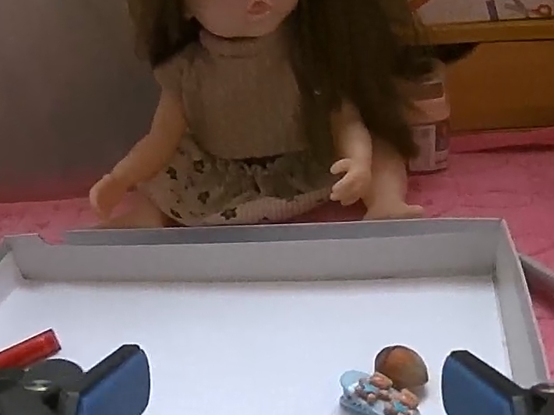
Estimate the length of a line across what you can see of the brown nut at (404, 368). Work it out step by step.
Actual size: about 2.4 cm
Edges: (376, 356), (428, 379)
Size in pixels = sqrt((428 - 376)^2 + (379 - 356)^2) = 57 px
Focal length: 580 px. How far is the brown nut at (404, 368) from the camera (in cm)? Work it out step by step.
Distance = focal length * actual size / size in pixels = 580 * 2.4 / 57 = 24.4 cm
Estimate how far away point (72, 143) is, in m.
0.460
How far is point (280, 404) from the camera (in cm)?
24.4
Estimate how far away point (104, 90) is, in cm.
44.2
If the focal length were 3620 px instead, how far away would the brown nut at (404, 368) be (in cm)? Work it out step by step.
Distance = focal length * actual size / size in pixels = 3620 * 2.4 / 57 = 152.4 cm
